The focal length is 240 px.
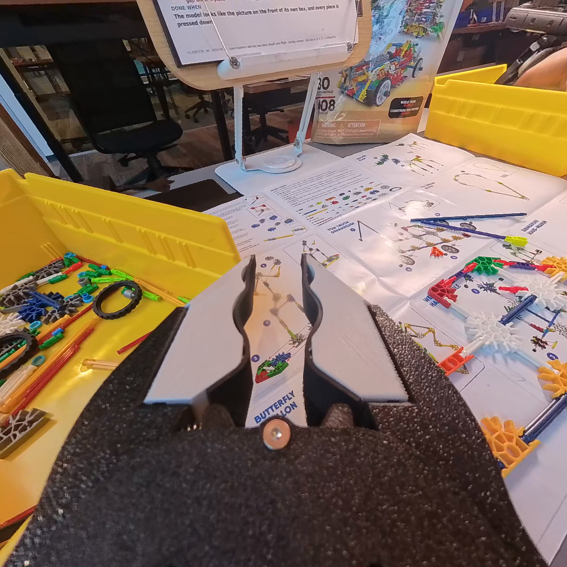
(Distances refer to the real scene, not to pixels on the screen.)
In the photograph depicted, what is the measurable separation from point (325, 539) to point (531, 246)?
1.217 ft

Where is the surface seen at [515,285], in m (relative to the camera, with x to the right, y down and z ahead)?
(0.229, 0.002, 0.235)

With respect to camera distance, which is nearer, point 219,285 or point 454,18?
point 219,285

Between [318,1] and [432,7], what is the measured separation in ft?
0.731

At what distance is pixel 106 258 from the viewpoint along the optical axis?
0.888 feet

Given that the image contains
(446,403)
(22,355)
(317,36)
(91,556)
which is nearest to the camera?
(91,556)

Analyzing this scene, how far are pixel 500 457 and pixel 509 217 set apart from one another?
30.4cm

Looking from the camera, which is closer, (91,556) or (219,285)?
(91,556)

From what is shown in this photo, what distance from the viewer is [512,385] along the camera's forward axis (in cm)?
17.2

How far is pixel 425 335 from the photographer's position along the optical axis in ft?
0.667

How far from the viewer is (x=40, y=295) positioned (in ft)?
0.798

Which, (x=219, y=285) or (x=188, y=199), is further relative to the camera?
(x=188, y=199)

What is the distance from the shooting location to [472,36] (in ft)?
7.766

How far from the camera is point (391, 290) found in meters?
0.240

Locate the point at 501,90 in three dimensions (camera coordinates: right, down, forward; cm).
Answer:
(35.3, -31.2, 38.6)

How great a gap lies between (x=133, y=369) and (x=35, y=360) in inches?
8.46

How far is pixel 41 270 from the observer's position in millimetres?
283

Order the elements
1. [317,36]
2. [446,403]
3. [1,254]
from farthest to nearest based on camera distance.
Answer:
1. [317,36]
2. [1,254]
3. [446,403]

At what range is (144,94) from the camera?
68.82 inches

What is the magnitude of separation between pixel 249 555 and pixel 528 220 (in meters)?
0.433

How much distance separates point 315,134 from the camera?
1.792 feet

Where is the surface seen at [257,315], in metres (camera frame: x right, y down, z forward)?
(-0.025, 0.030, 0.228)

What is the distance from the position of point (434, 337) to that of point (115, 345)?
0.905ft
